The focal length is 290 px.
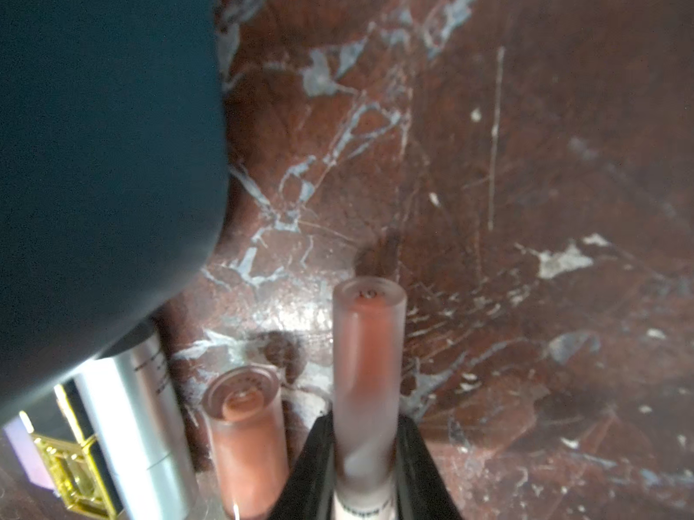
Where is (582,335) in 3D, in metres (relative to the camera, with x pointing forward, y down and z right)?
(0.072, 0.018, 0.061)

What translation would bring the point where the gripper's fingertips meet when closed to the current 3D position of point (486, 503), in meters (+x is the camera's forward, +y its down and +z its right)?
(0.003, 0.027, 0.043)

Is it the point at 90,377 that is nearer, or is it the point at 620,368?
the point at 620,368

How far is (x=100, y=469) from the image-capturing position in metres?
0.109

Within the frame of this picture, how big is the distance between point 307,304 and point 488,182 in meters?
0.058

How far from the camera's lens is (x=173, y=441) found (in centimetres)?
10.9

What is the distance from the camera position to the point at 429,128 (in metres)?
0.066

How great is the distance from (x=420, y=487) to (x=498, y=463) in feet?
0.151

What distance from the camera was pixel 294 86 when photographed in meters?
0.070

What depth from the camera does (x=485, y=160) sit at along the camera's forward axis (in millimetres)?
65

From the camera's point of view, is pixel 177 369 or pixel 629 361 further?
pixel 177 369

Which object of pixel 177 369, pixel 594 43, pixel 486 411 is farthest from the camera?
pixel 177 369

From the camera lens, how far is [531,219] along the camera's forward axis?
6.6cm

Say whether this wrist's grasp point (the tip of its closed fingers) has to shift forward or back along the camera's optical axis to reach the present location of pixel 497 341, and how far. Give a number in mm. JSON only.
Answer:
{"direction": "back", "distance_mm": 17}

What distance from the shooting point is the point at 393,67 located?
64 millimetres

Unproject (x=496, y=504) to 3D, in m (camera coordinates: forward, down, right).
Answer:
(0.097, 0.078, 0.052)

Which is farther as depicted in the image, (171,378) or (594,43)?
(171,378)

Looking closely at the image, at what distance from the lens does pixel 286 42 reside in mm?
67

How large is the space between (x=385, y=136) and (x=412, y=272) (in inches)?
1.29

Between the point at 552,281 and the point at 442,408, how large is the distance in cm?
4.8

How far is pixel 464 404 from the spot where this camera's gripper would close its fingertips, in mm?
33

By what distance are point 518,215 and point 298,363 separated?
76 millimetres

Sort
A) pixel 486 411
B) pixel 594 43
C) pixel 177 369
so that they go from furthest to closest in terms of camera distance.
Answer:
1. pixel 177 369
2. pixel 486 411
3. pixel 594 43

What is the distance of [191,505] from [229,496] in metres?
0.035

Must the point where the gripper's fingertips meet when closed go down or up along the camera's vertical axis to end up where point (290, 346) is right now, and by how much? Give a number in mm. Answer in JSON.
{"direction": "up", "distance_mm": 25}

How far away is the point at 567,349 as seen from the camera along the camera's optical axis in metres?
0.074

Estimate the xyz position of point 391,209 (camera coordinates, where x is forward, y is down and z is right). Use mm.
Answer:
(74, -12, 12)
